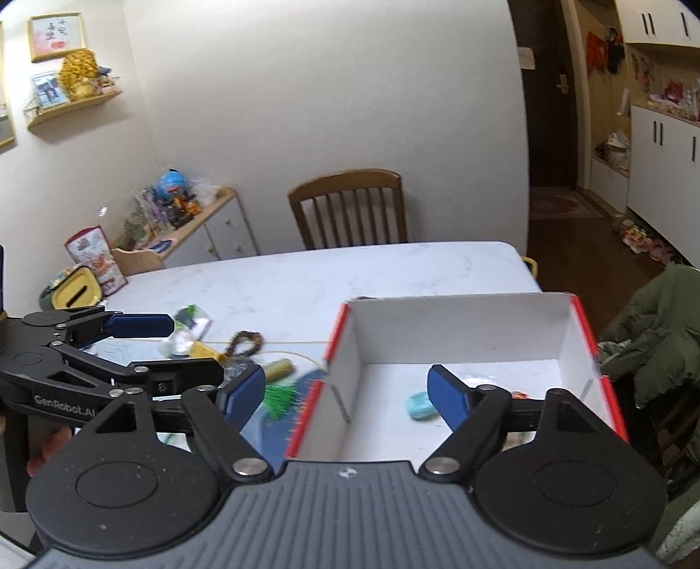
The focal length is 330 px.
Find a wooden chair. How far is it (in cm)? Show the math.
Pixel: (350, 206)
Edges: (293, 213), (404, 204)
Apparent span = sqrt((404 - 293)^2 + (213 - 204)^2) = 111 px
Physical span: about 43.7 cm
Depth = focal length * physical span / apparent span = 330 * 43.7 / 111 = 129.9 cm
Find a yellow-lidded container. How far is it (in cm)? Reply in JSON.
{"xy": [77, 293], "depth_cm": 73.7}
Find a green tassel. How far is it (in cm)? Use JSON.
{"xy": [280, 398], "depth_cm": 41.8}
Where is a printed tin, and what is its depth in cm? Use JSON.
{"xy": [94, 258], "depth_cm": 79.7}
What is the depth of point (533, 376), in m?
0.36
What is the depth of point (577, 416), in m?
0.07
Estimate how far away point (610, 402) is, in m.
0.20
